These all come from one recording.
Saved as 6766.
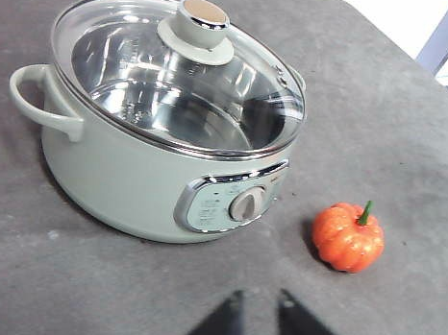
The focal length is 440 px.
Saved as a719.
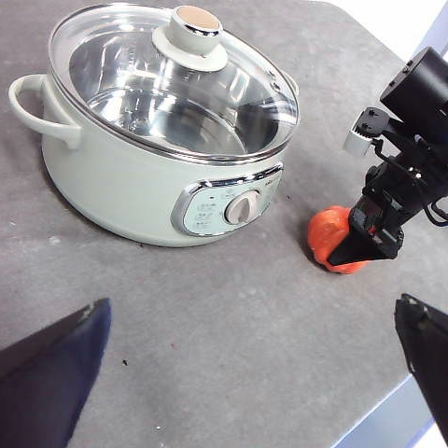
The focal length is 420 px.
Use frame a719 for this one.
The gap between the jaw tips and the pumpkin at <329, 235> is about 35.7 cm.
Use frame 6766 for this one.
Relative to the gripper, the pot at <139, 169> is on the left.
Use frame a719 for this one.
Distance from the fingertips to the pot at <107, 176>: 27.2 cm.
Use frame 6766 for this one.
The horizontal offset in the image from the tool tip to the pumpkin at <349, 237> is 9.8 cm to the right.
